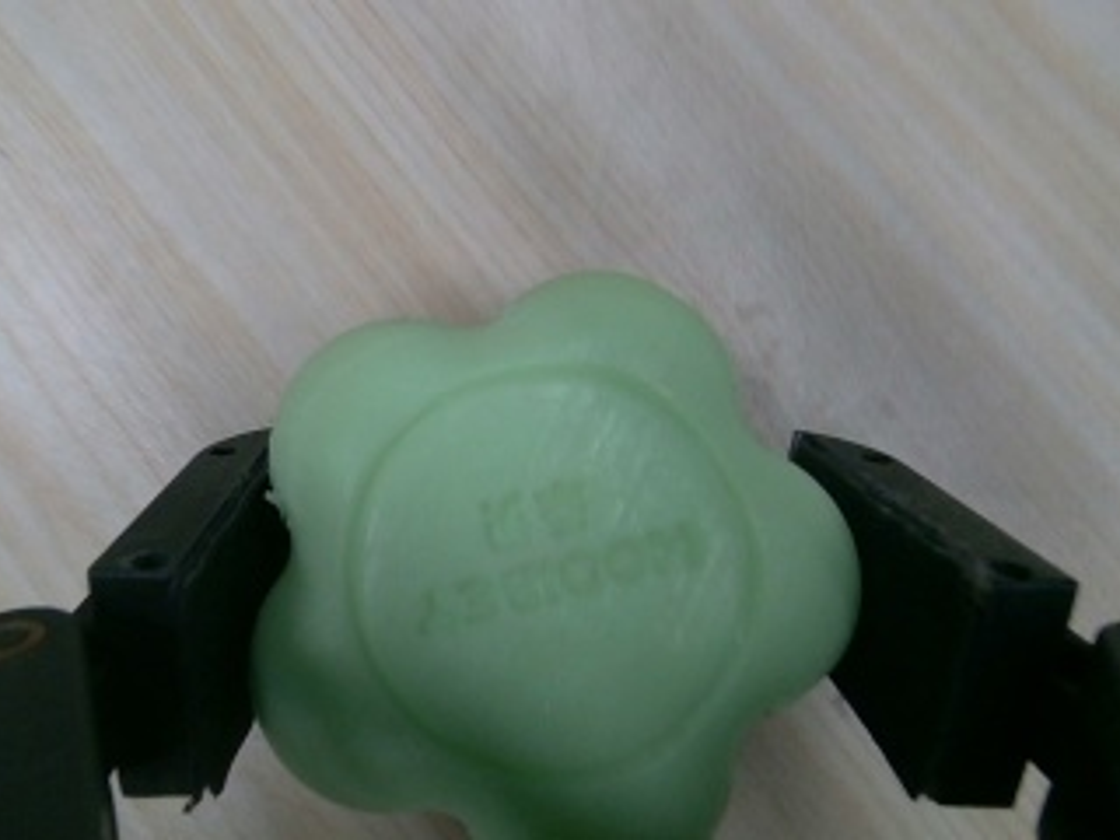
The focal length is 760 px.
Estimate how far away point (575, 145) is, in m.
0.110
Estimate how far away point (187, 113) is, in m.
0.110
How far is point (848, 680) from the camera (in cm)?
8.2
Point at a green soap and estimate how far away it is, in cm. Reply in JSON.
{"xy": [568, 589], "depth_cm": 6.6}
